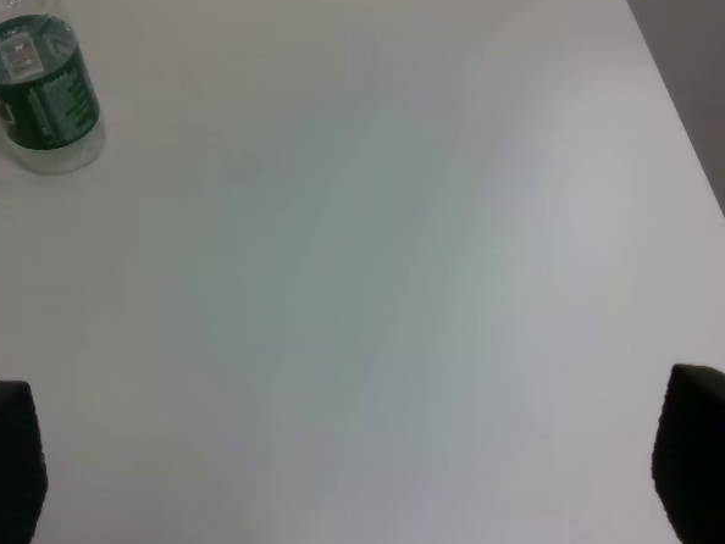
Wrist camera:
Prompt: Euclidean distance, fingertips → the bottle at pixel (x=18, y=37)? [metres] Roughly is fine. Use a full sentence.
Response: From the fingertips, the distance to the bottle at pixel (x=18, y=37) comes to 0.32 m.

